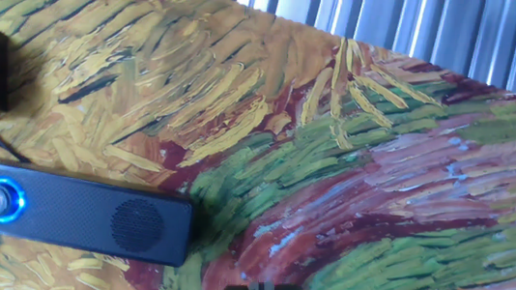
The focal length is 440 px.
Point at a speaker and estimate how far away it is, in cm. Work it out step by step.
Pixel: (22, 202)
Edge pixels: (64, 245), (77, 177)
Size in the image = √((77 - 64)² + (245 - 177)²) = 69 px
Actual size ≈ 5.9 cm
Depth = focal length · actual size / size in the image = 440 · 5.9 / 69 = 37.6 cm
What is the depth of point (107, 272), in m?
0.423
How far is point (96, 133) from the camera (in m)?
0.427
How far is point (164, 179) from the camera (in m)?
0.426
